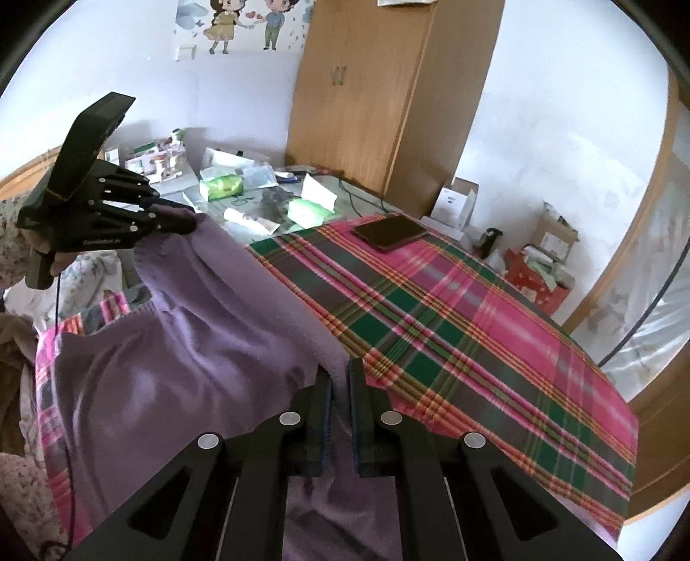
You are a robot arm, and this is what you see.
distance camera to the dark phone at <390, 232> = 47.6 centimetres
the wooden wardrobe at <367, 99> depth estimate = 87.0 centimetres
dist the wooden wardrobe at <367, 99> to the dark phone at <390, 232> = 79.3 centimetres
